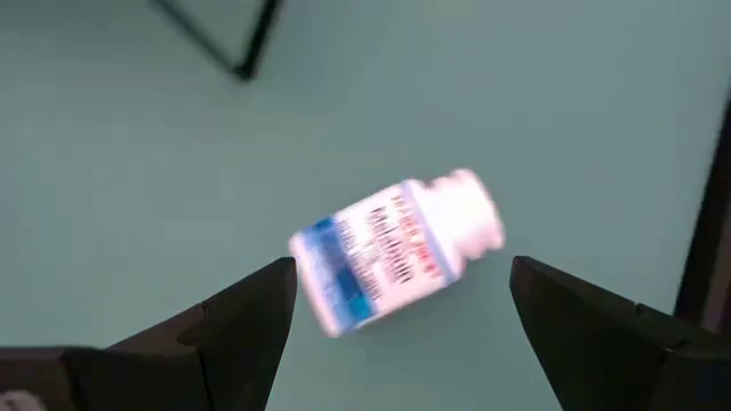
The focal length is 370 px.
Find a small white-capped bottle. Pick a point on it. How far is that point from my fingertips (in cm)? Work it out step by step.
Where the fingertips would meet: pixel (403, 269), depth: about 10.9 cm
Small white-capped bottle: pixel (386, 251), depth: about 16.1 cm
Ahead = object depth - fingertip depth = 16.1 - 10.9 = 5.2 cm
Right of the fingertips: about -0.2 cm
Down from the fingertips: about 0.1 cm
Total distance = sqrt(ahead^2 + right^2 + down^2) = sqrt(5.2^2 + (-0.2)^2 + 0.1^2) = 5.2 cm
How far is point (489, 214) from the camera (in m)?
0.162
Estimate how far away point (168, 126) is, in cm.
22.3
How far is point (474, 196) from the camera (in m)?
0.164
